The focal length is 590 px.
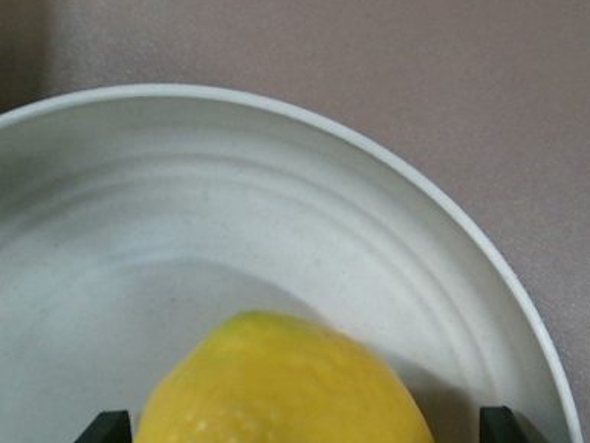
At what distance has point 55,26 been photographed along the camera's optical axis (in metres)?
0.169

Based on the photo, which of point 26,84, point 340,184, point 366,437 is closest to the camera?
point 366,437

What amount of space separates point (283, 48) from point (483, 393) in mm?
105

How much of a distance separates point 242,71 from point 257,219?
42 mm

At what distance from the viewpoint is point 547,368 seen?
133 millimetres

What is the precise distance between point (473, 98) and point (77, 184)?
10.7 centimetres

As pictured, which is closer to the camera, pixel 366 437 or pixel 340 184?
pixel 366 437

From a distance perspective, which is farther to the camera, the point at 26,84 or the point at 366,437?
the point at 26,84

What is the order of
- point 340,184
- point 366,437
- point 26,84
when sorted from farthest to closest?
point 26,84 → point 340,184 → point 366,437

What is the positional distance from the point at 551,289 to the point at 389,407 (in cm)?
7.0

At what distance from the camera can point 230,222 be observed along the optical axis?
157 mm

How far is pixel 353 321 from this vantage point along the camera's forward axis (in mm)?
154

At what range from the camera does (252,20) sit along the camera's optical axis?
164 mm

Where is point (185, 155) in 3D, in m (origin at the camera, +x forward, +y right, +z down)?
(0.153, -0.027, -0.017)

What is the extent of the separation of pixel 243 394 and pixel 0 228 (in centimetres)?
8.8

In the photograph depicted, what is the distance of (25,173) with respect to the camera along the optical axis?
0.501 ft

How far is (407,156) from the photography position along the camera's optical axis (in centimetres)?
15.9

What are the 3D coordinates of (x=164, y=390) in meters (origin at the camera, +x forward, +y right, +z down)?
(0.117, -0.025, 0.033)

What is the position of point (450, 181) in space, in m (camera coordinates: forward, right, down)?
(0.158, 0.042, -0.011)

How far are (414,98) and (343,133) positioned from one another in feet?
0.103

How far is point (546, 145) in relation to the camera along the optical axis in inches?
6.14

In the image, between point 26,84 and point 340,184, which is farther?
point 26,84

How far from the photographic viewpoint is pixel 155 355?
161 millimetres
